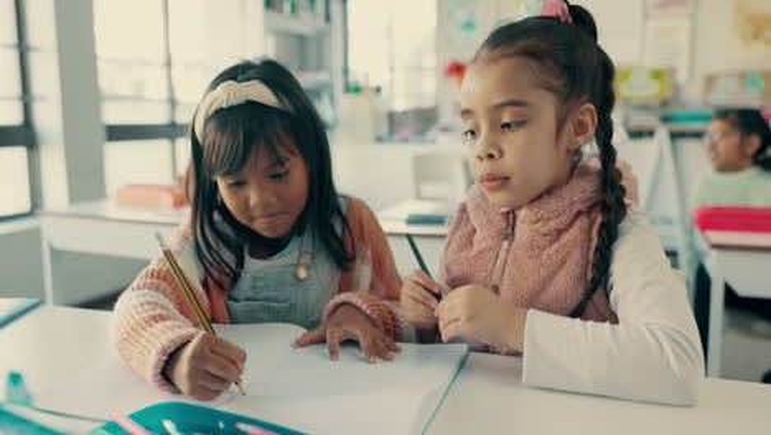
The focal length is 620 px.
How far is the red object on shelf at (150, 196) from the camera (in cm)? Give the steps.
Endpoints: (113, 196), (185, 196)
Physical size: about 23.8 cm
Size in pixels = 185 - 113 = 72 px
Distance = focal length * physical size / size in pixels = 620 * 23.8 / 72 = 204.9 cm
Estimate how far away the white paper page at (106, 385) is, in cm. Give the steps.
Endpoints: (19, 363), (309, 377)
Physical size: about 28.7 cm
Size in pixels = sqrt((309 - 19)^2 + (377 - 363)^2) = 290 px
Distance = focal length * physical size / size in pixels = 620 * 28.7 / 290 = 61.4 cm
